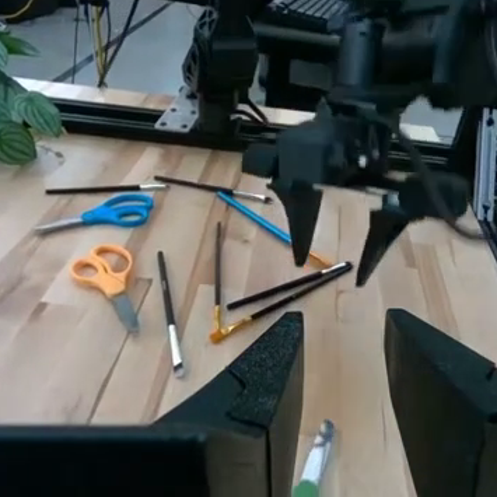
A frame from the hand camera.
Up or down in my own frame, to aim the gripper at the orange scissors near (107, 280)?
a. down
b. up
a. down

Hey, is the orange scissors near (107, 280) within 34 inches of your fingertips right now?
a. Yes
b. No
a. Yes

